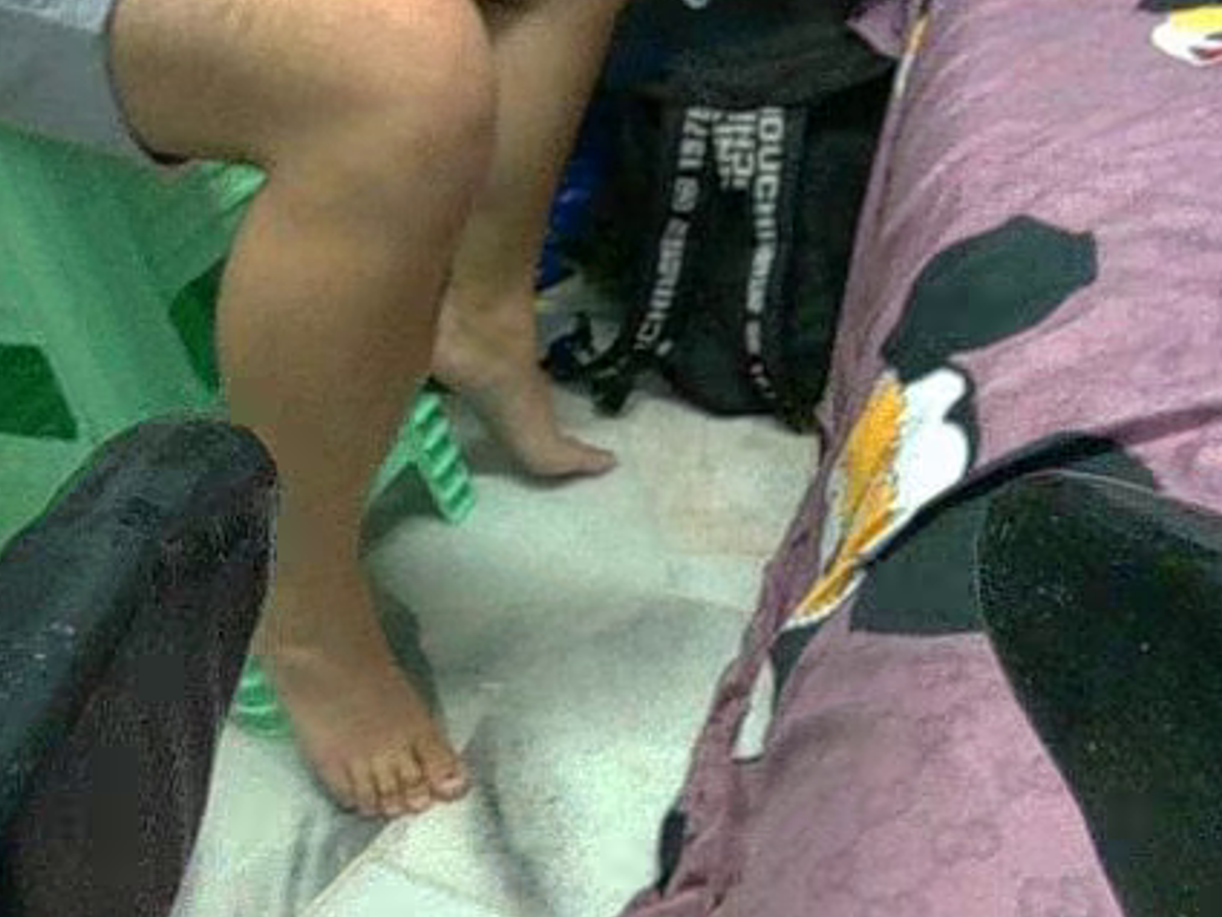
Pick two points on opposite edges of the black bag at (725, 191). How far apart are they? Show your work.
Physical span ≈ 33.2 cm
Opposite edges: (681, 393), (759, 41)
Span in the image = √((759 - 681)² + (393 - 41)²) = 361 px
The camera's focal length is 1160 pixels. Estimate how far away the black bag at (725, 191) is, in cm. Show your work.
Depth = focal length · physical span / span in the image = 1160 · 33.2 / 361 = 106.7 cm
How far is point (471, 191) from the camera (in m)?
0.604
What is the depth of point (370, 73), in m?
0.556
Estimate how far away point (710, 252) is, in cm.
108.5
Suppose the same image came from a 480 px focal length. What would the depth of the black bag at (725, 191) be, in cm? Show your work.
Depth = focal length · physical span / span in the image = 480 · 33.2 / 361 = 44.1 cm
